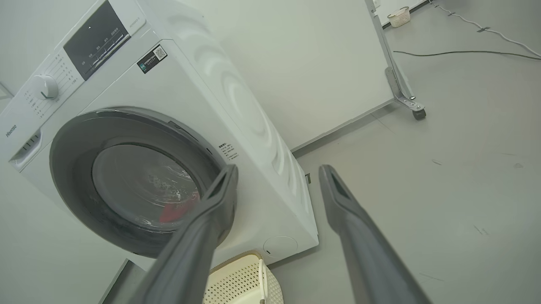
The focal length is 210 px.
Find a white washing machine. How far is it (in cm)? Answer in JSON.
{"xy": [134, 113], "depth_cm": 41.4}
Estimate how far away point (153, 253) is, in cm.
62.3
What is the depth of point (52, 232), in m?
1.013
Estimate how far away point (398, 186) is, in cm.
69.0
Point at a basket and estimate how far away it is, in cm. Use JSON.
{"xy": [399, 18], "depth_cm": 219.2}
